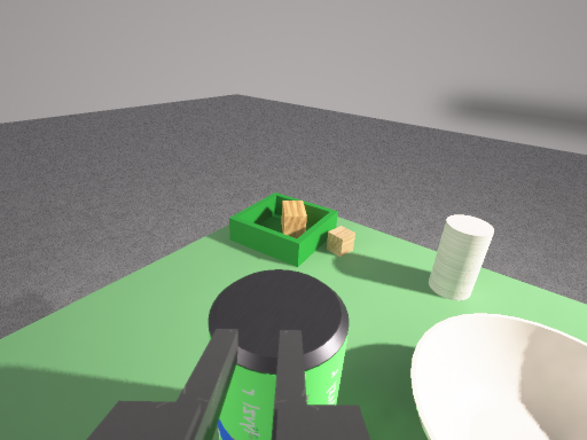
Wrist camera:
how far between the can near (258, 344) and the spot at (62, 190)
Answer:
About 98.9 in
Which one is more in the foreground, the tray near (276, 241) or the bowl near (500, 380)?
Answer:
The bowl
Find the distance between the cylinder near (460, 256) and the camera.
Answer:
About 13.0 in
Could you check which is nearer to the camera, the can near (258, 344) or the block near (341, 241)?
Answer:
The can
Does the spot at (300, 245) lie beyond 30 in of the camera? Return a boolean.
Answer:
False
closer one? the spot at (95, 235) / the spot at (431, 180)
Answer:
The spot at (95, 235)
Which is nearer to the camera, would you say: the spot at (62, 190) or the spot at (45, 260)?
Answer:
The spot at (45, 260)
